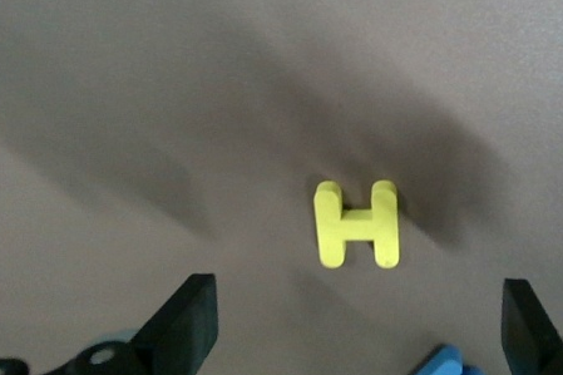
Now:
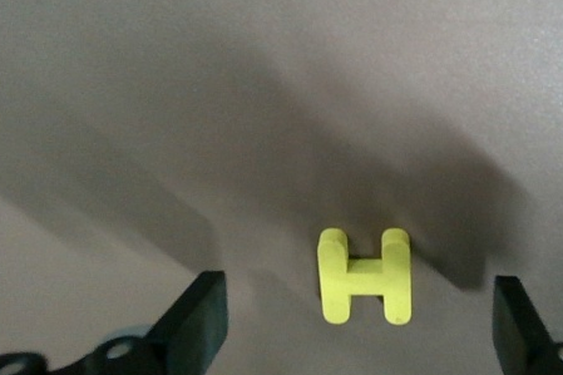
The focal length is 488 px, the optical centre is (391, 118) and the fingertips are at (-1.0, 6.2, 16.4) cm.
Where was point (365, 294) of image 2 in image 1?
[358, 239]
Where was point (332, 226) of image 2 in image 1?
[327, 178]
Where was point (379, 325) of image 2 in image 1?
[370, 268]
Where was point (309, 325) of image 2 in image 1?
[306, 269]
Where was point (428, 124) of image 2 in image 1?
[409, 84]
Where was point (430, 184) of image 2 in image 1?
[414, 140]
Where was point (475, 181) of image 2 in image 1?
[453, 135]
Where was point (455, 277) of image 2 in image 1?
[439, 225]
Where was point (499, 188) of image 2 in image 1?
[474, 141]
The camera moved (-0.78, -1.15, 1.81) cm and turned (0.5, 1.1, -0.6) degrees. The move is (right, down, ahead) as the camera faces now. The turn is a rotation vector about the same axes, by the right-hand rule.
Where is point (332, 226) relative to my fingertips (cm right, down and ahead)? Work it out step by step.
Match in image 1: (327, 178)
Lens distortion: small
Corrected for the turn = (327, 178) rotated by (-0.5, -1.1, 0.6) degrees = (317, 182)
Parallax in y = 182 - 226 = -44 px
Pixels from centre = 182 - 118 = 64 px
Depth = (focal length × move down - pixels from centre × move ahead) / parallax = (488 × (-1.15) - 64 × 1.81) / (-44) = (-561.2 - 115.84) / (-44) = -677.04 / (-44) = 15.4 cm
Right of the camera = (x - centre x) × depth / focal length = (332 - 391) × 15.4 / 488 = -1.9 cm
Down from the camera = (y - centre y) × depth / focal length = (226 - 118) × 15.4 / 488 = 3.4 cm
Offset = (right, down, depth) - fingertips = (-1.9, 3.4, 15.4) - (-1.0, 6.2, 16.4) = (-0.9, -2.8, -1.0) cm
Is that point where the fingertips would close? no
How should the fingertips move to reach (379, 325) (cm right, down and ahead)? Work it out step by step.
Match in image 1: (370, 268)
Lens distortion: small
Corrected for the turn = (370, 268) rotated by (-0.5, -1.1, 0.6) degrees = (359, 273)
Parallax in y = 273 - 325 = -52 px
Pixels from centre = 273 - 118 = 155 px
Depth = (focal length × move down - pixels from centre × move ahead) / parallax = (488 × (-1.15) - 155 × 1.81) / (-52) = (-561.2 - 280.55) / (-52) = -841.75 / (-52) = 16.2 cm
Right of the camera = (x - centre x) × depth / focal length = (379 - 391) × 16.2 / 488 = -0.4 cm
Down from the camera = (y - centre y) × depth / focal length = (325 - 118) × 16.2 / 488 = 6.9 cm
Offset = (right, down, depth) - fingertips = (-0.4, 6.9, 16.2) - (-1.0, 6.2, 16.4) = (0.6, 0.7, -0.2) cm
Is that point where the fingertips would close? yes
